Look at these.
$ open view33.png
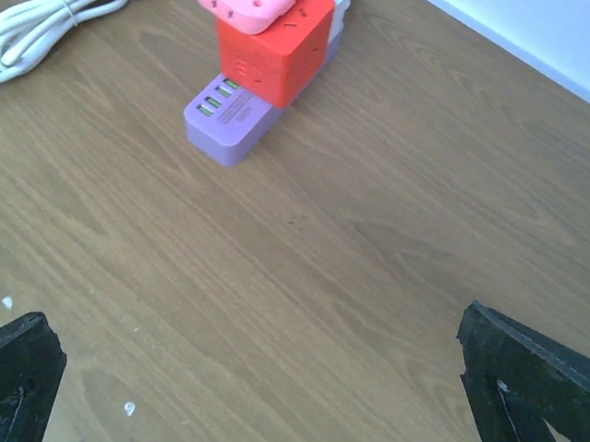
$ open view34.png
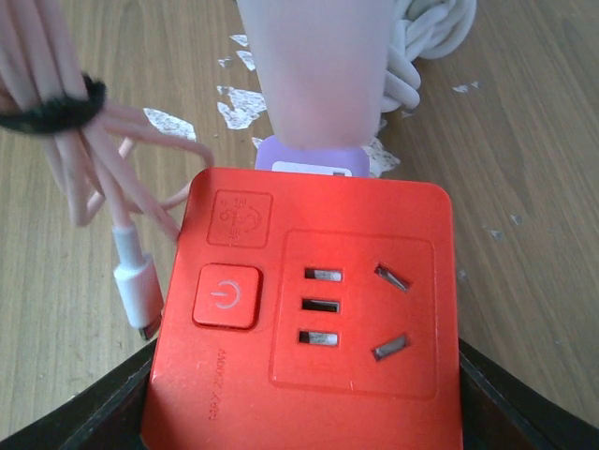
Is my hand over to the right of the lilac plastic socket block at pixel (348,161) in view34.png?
No
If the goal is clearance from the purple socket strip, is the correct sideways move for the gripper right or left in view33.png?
Right
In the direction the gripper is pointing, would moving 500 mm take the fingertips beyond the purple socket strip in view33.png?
Yes
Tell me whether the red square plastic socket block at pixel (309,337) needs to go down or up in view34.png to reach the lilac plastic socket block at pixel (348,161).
Up
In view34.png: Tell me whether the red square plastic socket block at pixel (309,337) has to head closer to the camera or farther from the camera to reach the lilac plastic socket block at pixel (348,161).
Farther
